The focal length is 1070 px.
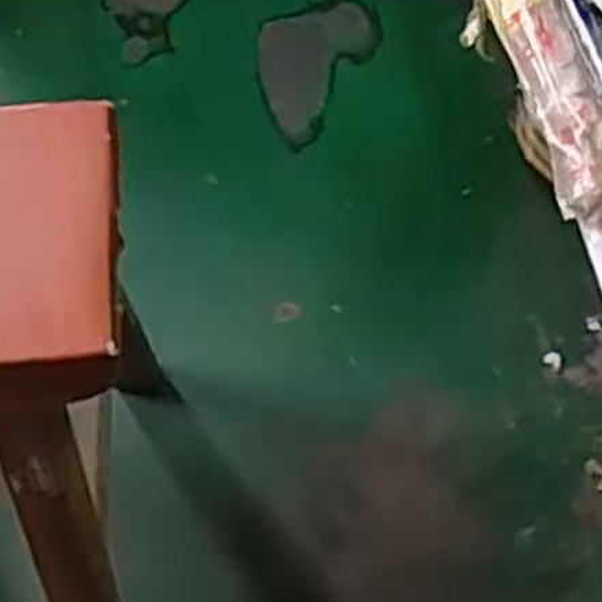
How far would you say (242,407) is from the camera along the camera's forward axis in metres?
1.297

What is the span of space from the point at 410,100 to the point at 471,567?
27.94 inches

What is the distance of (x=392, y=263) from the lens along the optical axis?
1.370 m

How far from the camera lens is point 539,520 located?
1.120m

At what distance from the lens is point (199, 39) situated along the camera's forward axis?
5.325 feet

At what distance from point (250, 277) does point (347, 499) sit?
12.85 inches

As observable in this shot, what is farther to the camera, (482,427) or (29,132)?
(482,427)

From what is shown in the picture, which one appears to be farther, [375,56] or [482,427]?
[375,56]

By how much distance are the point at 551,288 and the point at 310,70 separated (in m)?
0.528

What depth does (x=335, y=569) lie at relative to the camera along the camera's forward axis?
3.865 feet

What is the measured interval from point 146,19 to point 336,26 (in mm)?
314

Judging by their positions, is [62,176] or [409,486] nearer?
[62,176]

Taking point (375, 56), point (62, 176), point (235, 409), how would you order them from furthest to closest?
point (375, 56) > point (235, 409) > point (62, 176)

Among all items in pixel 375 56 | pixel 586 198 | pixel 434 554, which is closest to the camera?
pixel 586 198

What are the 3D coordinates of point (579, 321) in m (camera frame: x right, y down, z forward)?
(0.339, 0.024, 1.283)

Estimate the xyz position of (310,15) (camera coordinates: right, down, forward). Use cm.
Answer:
(1.6, -45.5, 167.0)

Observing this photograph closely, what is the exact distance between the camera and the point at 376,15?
5.519 ft

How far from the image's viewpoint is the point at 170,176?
58.25 inches

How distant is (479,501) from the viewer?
114.2 centimetres

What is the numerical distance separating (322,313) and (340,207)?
18.8 cm

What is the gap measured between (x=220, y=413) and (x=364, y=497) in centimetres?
21.2

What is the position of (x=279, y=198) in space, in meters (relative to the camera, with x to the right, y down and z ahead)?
(-0.029, -0.142, 1.455)

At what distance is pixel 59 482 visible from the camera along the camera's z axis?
758 mm
